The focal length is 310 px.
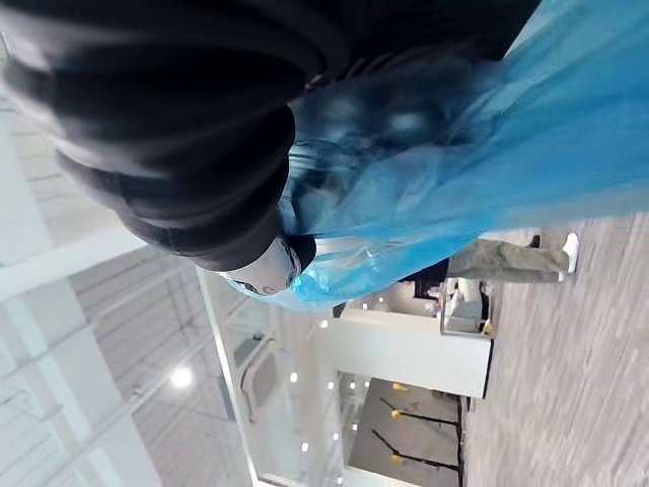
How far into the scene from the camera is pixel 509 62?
0.460ft

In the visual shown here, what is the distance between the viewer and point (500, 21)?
116mm

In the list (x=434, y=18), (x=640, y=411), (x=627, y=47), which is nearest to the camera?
(x=434, y=18)

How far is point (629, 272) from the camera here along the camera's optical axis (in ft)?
4.49

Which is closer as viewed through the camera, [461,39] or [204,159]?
[204,159]

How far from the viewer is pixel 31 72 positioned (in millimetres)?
62

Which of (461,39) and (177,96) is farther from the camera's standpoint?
(461,39)

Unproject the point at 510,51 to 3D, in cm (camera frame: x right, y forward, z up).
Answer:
(8.8, 13.8, 9.2)

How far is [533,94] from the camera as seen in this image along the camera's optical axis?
14.0 centimetres

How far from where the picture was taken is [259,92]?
0.07 m

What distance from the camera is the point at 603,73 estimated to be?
5.08 inches

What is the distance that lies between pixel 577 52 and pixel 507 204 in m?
0.07

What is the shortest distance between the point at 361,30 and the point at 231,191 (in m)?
0.06

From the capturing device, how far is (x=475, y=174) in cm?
15.7

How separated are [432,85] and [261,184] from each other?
110 mm

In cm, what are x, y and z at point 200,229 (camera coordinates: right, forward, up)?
(-3.8, 9.9, 0.8)

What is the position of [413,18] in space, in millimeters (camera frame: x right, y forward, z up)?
(29, 91, 70)

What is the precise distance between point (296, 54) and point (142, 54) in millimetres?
33

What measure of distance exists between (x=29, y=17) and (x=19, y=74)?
0.45 inches

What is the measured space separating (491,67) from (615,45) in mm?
49

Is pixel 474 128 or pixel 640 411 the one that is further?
pixel 640 411

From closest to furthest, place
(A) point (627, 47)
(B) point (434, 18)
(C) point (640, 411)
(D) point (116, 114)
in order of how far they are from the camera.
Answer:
1. (D) point (116, 114)
2. (B) point (434, 18)
3. (A) point (627, 47)
4. (C) point (640, 411)

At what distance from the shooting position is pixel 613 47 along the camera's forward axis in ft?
0.42
